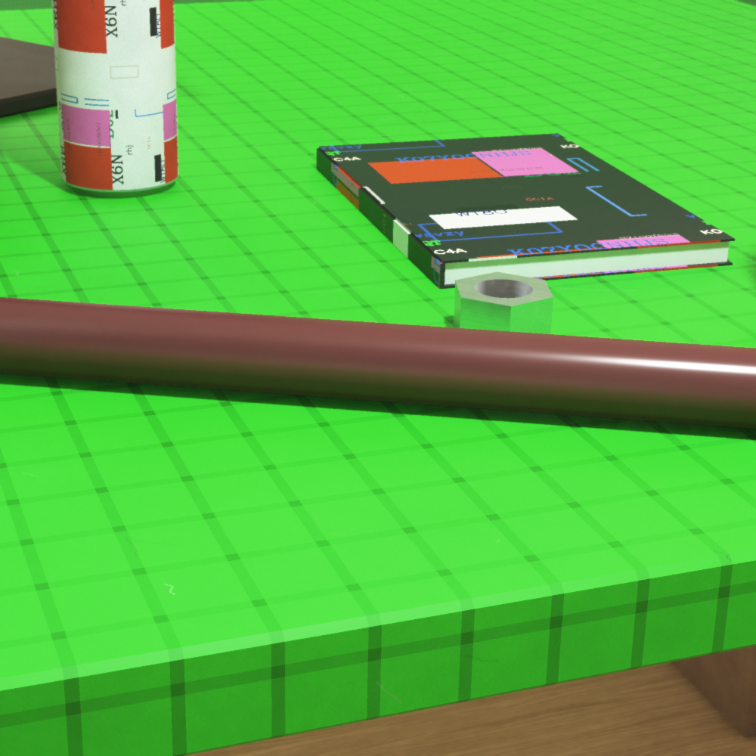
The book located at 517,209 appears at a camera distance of 67.7 cm.
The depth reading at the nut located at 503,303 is 54.9 cm.
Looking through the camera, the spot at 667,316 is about 59.1 cm away.
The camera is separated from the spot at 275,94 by 92.6 cm.
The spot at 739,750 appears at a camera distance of 181.3 cm.
